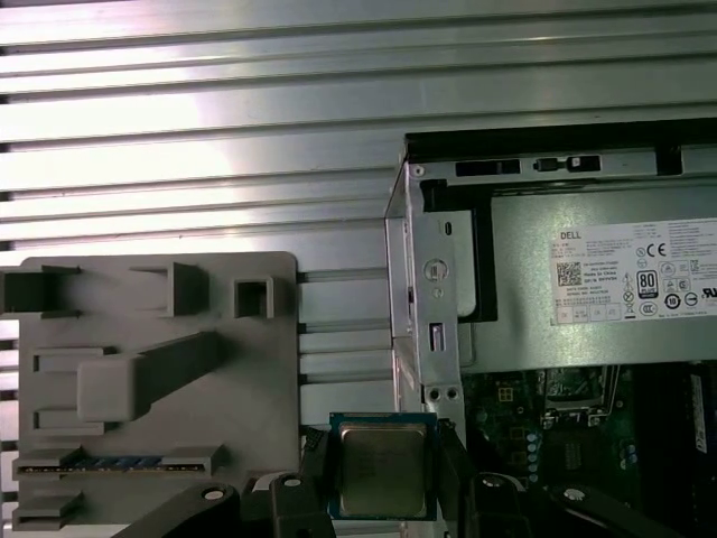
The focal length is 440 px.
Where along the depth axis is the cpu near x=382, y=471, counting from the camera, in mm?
147 mm

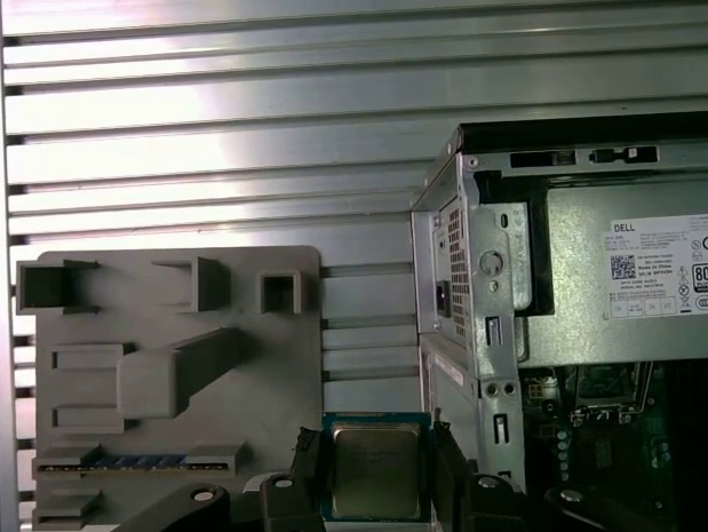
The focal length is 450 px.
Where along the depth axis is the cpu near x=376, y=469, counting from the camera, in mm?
147 mm

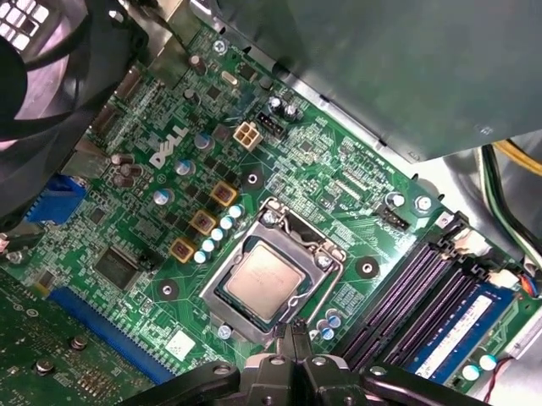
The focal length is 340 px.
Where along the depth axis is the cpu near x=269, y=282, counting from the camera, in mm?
171 mm

